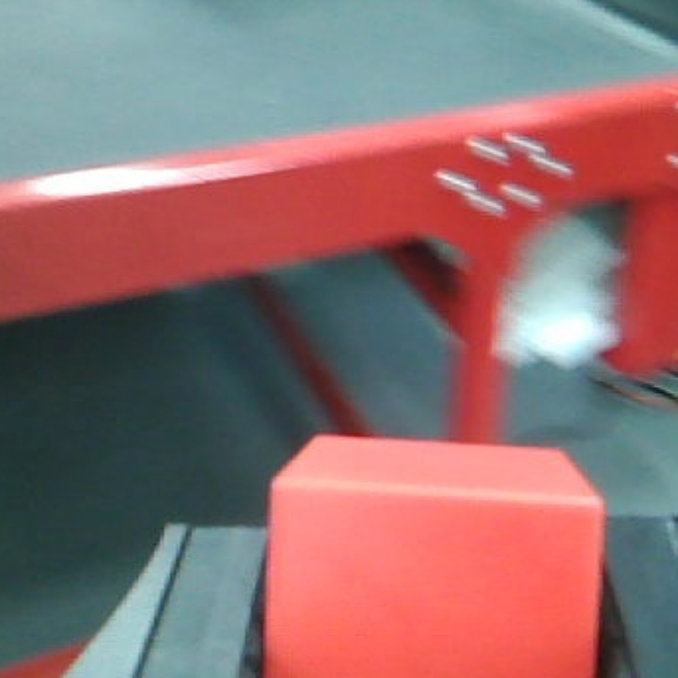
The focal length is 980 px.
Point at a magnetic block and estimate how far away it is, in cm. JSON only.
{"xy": [437, 566], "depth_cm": 10.0}
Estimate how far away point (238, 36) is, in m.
1.059
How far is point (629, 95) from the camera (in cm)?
92.2
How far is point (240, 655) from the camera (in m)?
0.092
